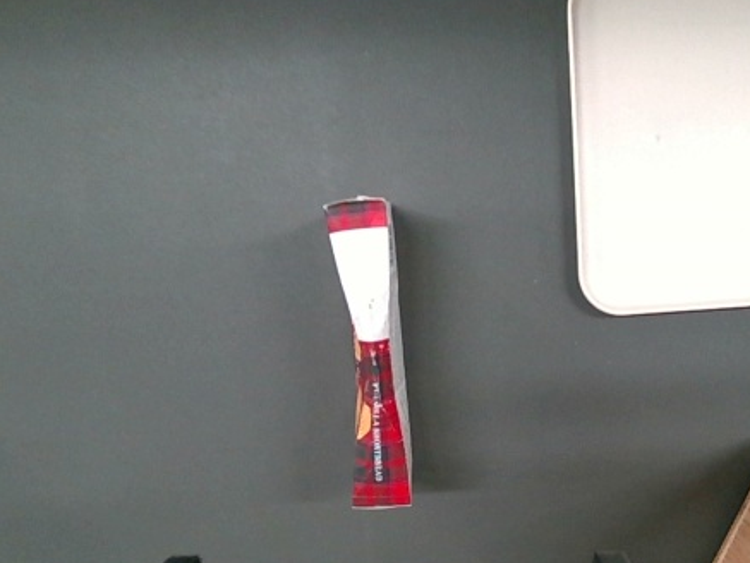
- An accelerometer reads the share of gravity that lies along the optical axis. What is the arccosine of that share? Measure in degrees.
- 7°
